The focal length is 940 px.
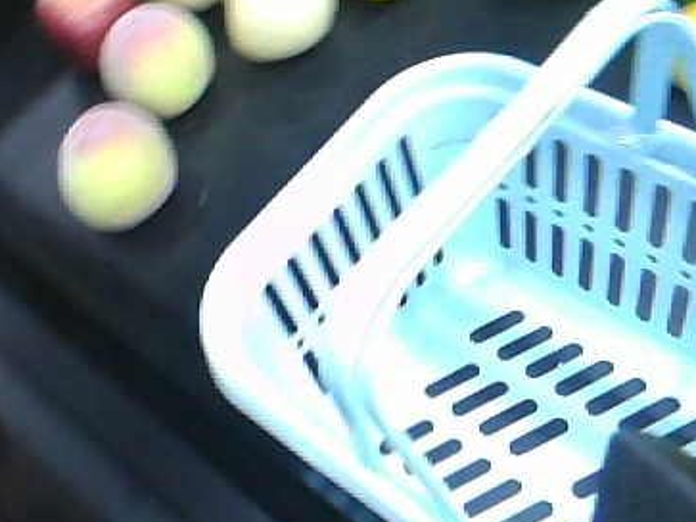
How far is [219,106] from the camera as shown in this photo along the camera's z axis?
679 millimetres

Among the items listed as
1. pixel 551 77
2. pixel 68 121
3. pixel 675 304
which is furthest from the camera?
pixel 68 121

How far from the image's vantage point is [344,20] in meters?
0.699

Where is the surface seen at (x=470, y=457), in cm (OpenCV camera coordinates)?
(6.3, 10.2, 49.9)

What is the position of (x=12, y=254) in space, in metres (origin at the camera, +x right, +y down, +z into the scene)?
(-0.228, -0.004, 0.628)

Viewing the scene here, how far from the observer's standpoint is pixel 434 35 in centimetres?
66.8

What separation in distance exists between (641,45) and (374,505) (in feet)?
0.612

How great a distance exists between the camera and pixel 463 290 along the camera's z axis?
1.803 ft

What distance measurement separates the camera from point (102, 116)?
608 mm

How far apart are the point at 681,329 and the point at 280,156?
0.277m

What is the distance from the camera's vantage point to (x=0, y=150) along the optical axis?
0.704 metres

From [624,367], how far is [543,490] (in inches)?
3.04

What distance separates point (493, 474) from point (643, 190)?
16.3cm

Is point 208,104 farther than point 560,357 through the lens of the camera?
Yes

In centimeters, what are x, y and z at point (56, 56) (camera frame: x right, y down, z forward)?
(-23.4, -16.4, 74.6)

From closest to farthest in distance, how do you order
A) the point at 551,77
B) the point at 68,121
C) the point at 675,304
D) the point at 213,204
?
the point at 551,77 → the point at 675,304 → the point at 213,204 → the point at 68,121

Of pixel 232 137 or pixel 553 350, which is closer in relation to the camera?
pixel 553 350

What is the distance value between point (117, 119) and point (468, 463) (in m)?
0.308

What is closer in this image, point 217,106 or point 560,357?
point 560,357

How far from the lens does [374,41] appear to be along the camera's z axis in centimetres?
68.1

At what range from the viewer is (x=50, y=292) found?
59.8 centimetres

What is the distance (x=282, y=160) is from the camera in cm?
63.9

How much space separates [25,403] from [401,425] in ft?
0.665
